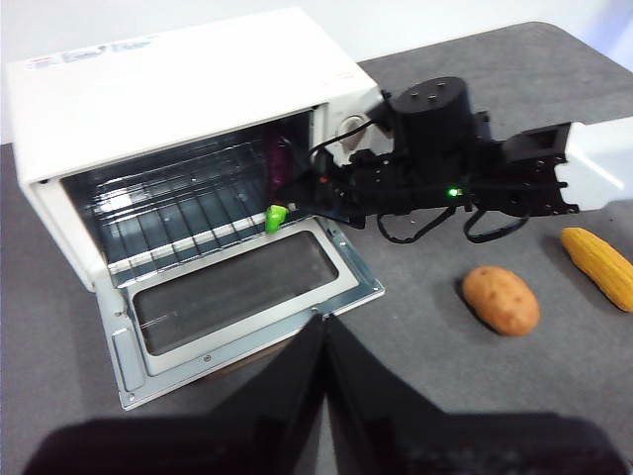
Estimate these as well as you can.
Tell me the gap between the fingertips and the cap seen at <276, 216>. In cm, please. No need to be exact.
42
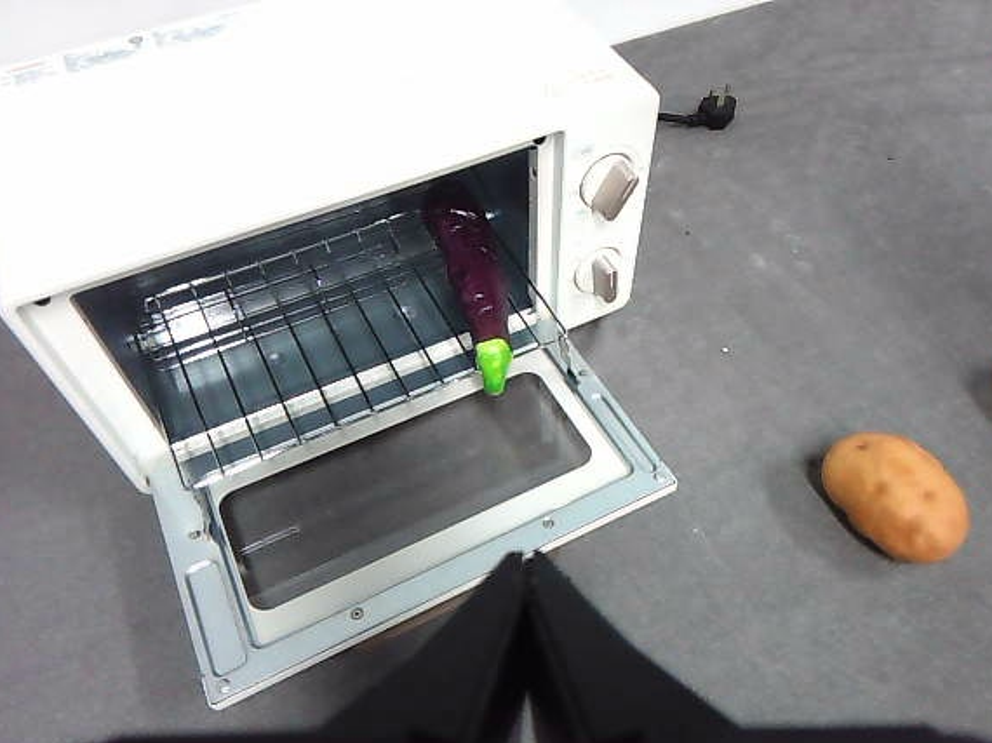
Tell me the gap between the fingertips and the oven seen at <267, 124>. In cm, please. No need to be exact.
39
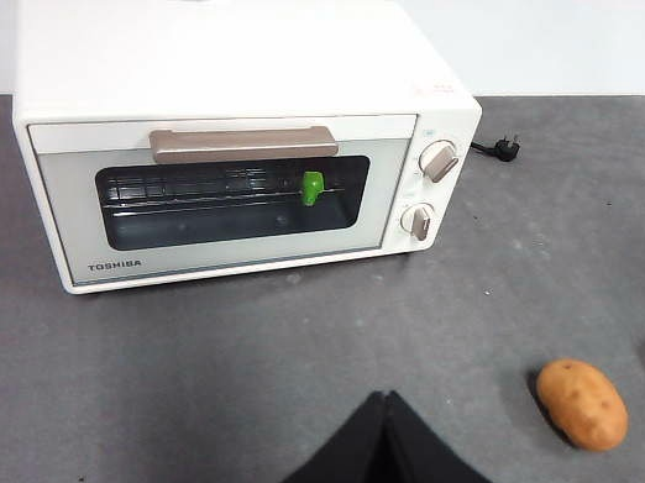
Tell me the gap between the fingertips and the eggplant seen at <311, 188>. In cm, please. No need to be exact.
41
